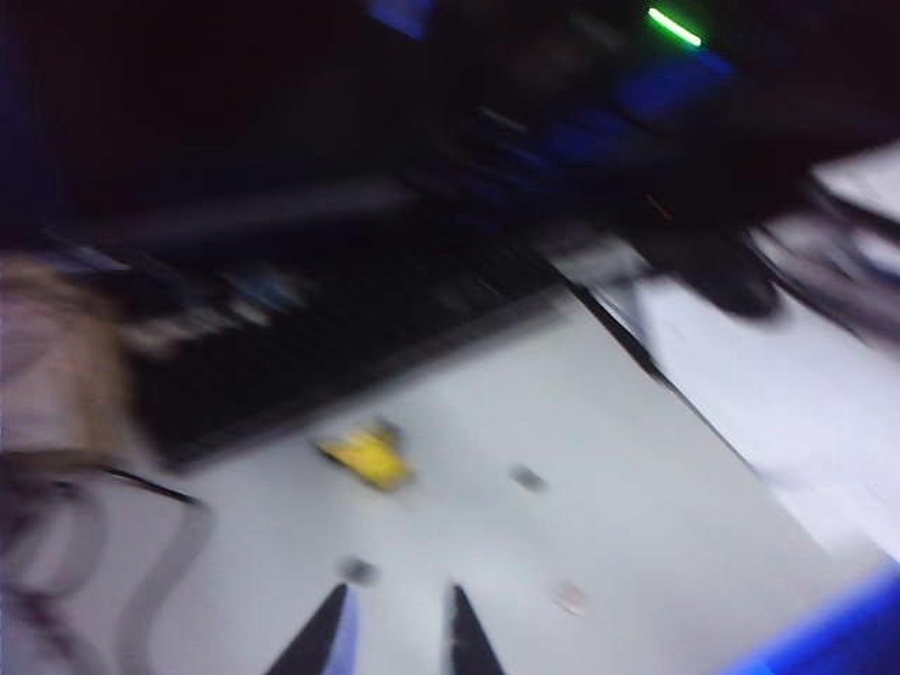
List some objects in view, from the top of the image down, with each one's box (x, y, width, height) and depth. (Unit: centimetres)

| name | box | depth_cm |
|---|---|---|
| black keyboard | [134, 235, 424, 235] | 62.1 |
| yellow object | [316, 423, 95, 66] | 49.8 |
| small dark object | [510, 465, 37, 27] | 51.1 |
| black cable | [98, 467, 113, 208] | 41.0 |
| small dark object | [340, 557, 38, 28] | 43.5 |

